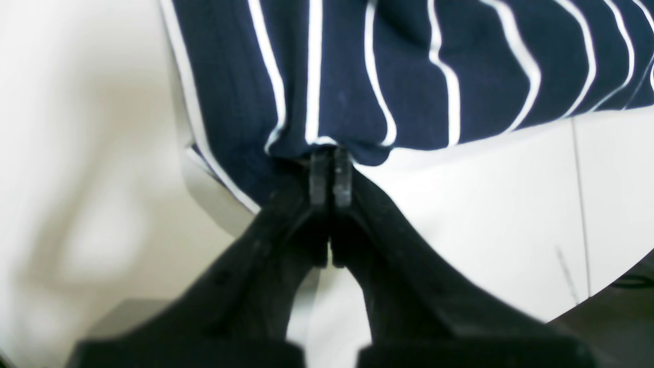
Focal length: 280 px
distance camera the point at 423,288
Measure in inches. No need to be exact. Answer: 2 inches
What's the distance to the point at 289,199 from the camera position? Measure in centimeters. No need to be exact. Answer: 9 centimeters
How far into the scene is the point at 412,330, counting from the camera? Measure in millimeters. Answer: 60 millimeters
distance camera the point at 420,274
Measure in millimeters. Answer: 60 millimeters
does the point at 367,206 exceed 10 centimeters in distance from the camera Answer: No
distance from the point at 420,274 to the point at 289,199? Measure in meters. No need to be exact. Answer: 0.04 meters
